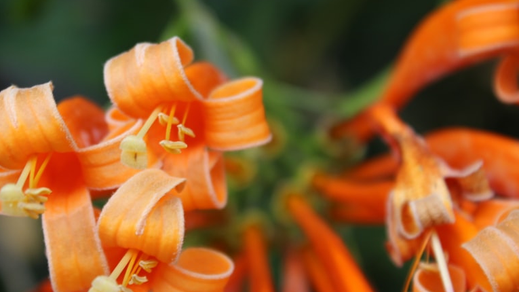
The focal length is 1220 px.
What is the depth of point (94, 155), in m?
0.157
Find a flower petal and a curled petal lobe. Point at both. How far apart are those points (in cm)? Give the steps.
Flower petal: at (71, 234), depth ~ 15.6 cm
Curled petal lobe: at (22, 126), depth ~ 15.3 cm
Gap across the image ~ 1.5 cm
Depth gap = 15.6 - 15.3 = 0.3 cm
Total distance = sqrt(gap across the image**2 + depth gap**2) = sqrt(1.5**2 + 0.3**2) = 1.5 cm
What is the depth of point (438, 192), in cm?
16.7
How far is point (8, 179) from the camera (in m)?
0.159
